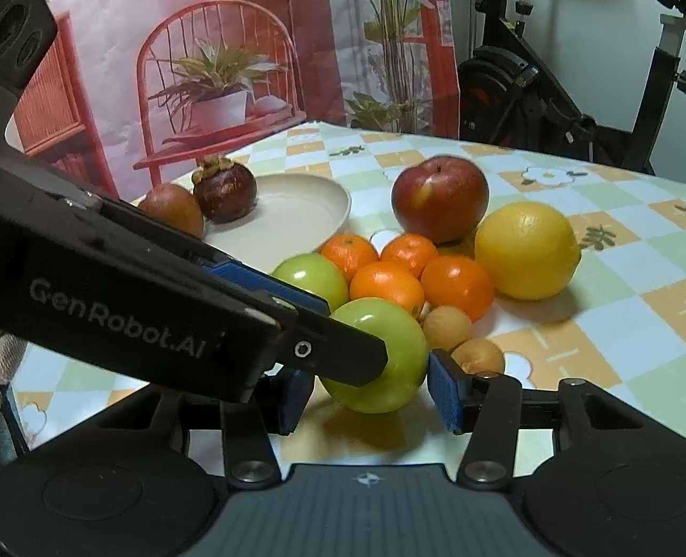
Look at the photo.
As far as I can tell, the spot at (506, 218) is 204 mm from the camera.
Looking at the spot at (471, 138) and the spot at (481, 260), the camera sits closer to the spot at (481, 260).
Along the camera's viewing axis, the spot at (383, 196) is 368 mm out.
The depth of the spot at (251, 344) is 77 mm.
Of the spot at (234, 419) and the spot at (529, 54), the one sitting further away is the spot at (529, 54).
